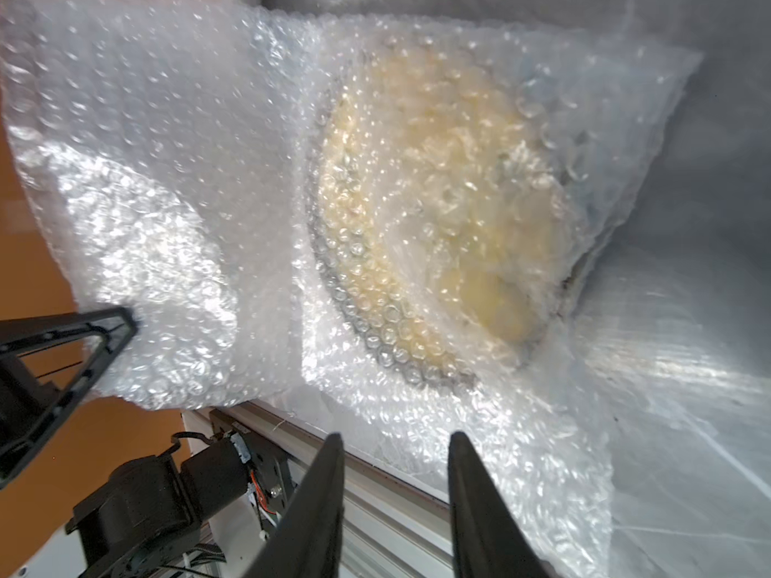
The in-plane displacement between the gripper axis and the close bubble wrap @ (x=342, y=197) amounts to 0.030m to the left and 0.021m up.
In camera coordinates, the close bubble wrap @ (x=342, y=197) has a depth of 0.192m.
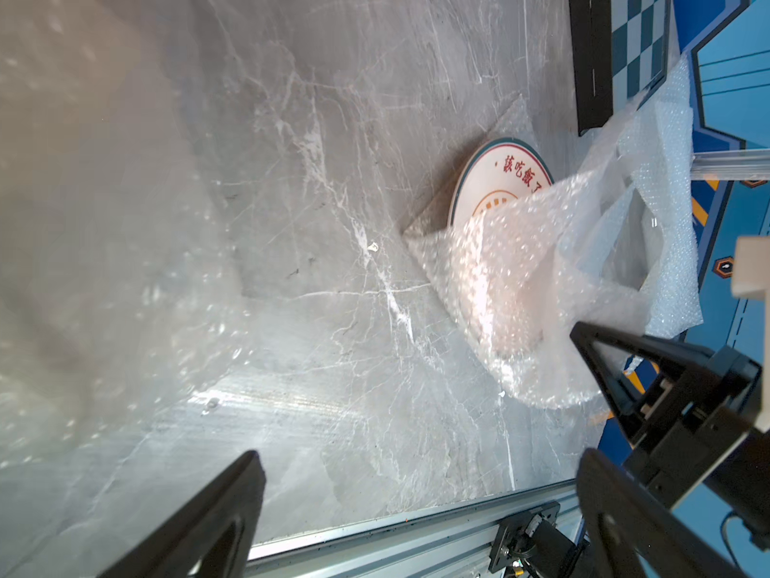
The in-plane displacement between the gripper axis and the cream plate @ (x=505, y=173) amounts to 0.069m to the right and 0.043m up.
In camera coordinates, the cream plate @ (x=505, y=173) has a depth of 0.270m.
